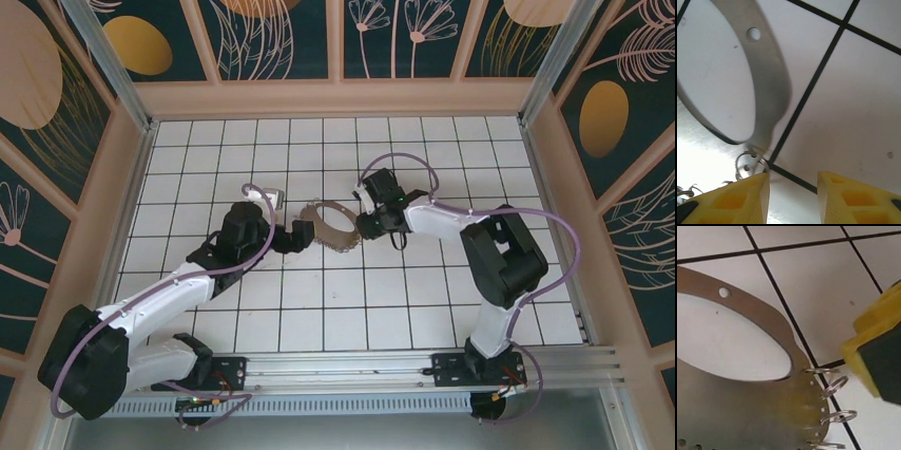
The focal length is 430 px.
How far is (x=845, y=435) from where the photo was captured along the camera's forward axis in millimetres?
289

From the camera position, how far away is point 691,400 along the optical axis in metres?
0.244

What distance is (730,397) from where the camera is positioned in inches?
10.14

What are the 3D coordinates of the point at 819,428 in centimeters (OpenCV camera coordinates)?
(1.8, 5.6, 27.8)

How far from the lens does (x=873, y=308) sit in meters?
0.288

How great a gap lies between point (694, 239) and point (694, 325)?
7.1 centimetres

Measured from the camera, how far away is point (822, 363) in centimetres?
30.8

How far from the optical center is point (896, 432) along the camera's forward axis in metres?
0.312

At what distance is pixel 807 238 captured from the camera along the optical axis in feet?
1.182

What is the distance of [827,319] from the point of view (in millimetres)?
330

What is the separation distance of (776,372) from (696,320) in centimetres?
6.2

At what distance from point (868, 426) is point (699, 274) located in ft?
0.500

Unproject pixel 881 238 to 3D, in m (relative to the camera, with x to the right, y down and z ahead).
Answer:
(0.084, -0.092, 0.411)

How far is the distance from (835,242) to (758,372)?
15.4 cm

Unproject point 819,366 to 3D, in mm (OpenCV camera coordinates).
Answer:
(20, 19, 305)

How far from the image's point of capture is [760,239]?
33.3 centimetres

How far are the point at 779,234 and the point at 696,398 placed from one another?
16.2cm
